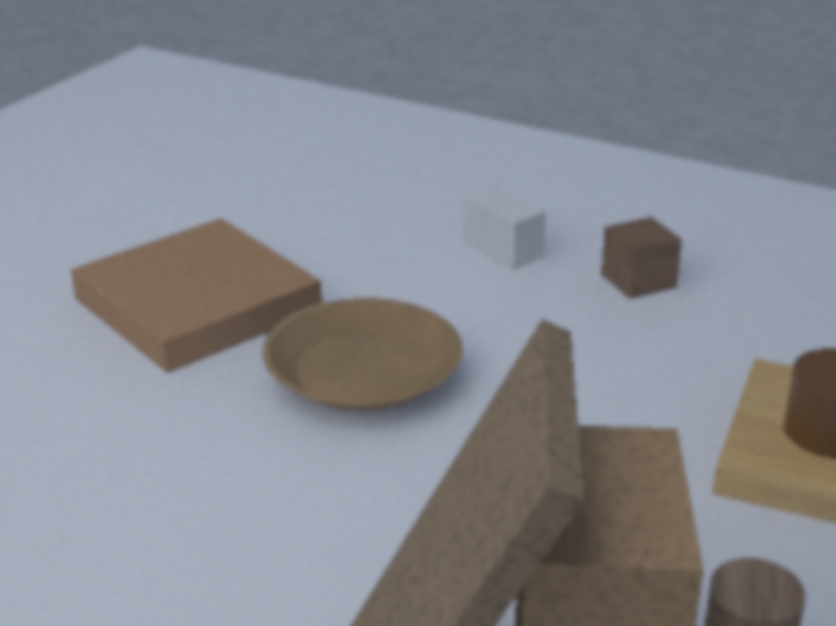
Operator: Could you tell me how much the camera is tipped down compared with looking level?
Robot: 31 deg
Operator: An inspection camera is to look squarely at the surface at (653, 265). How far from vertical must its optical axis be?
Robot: 90 deg
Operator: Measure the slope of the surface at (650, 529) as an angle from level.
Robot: 0 deg
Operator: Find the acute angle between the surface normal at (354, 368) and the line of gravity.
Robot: 0 deg
